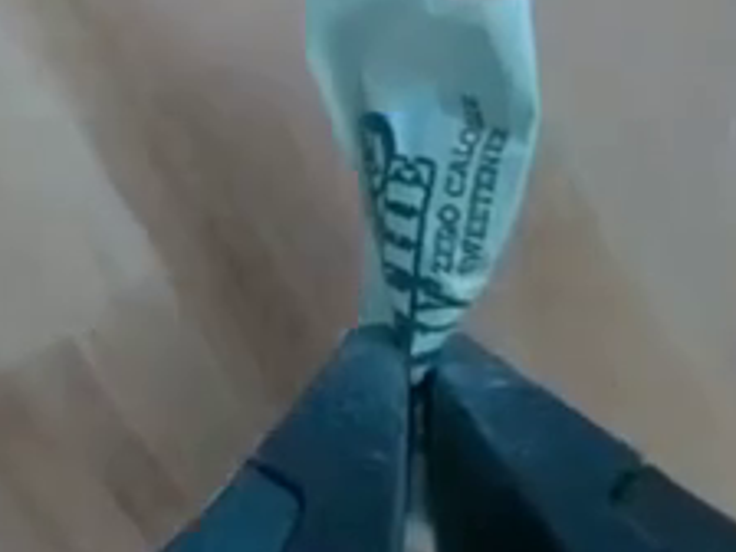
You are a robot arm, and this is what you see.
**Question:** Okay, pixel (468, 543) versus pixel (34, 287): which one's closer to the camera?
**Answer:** pixel (468, 543)

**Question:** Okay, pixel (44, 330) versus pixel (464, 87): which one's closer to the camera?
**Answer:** pixel (464, 87)

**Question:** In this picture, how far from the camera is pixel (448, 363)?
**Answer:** 99 mm

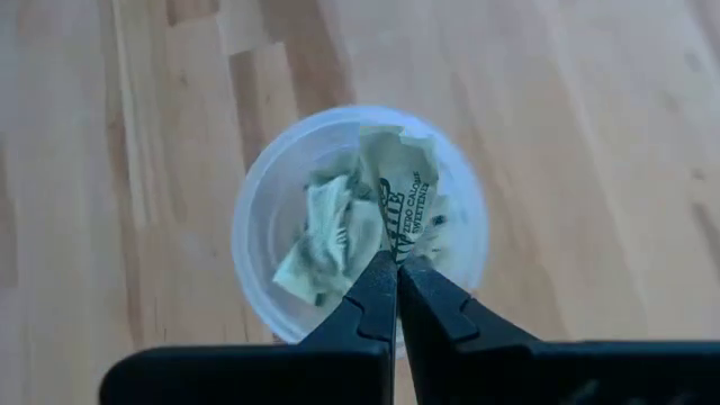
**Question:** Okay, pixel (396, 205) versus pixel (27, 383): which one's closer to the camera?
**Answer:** pixel (396, 205)

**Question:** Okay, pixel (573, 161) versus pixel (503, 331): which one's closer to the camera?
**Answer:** pixel (503, 331)

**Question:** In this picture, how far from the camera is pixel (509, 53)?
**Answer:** 246 mm

